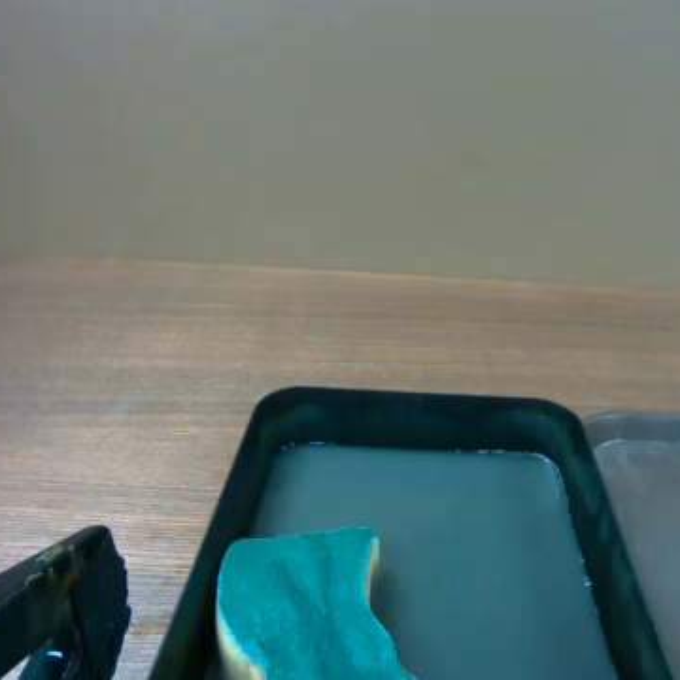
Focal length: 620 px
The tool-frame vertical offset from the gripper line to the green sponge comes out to five inches down.
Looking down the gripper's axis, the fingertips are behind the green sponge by four inches.
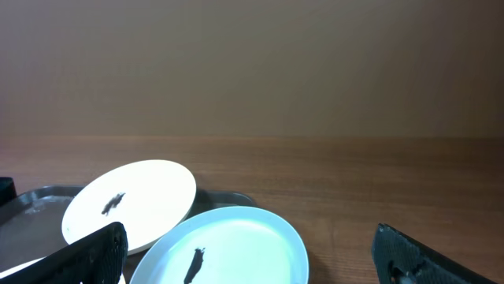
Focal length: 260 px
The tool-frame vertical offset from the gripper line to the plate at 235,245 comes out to seven inches down.
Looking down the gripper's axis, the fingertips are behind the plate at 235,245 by six inches.
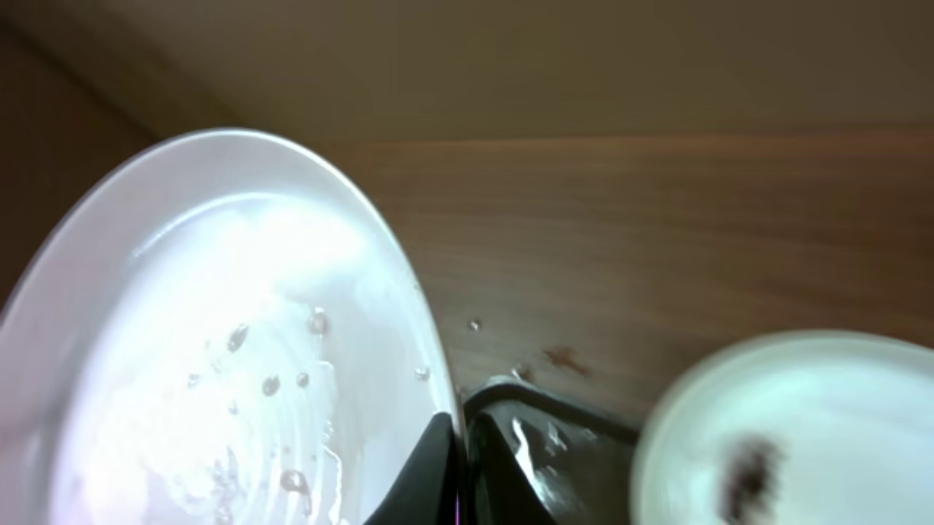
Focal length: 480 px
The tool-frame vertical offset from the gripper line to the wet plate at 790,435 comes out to four inches down.
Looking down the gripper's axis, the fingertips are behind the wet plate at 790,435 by four inches.
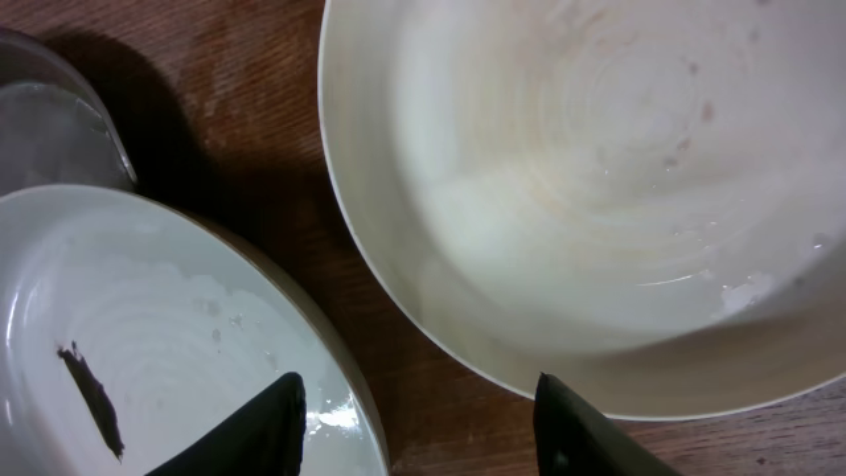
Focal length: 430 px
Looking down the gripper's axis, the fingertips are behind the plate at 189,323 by two inches.
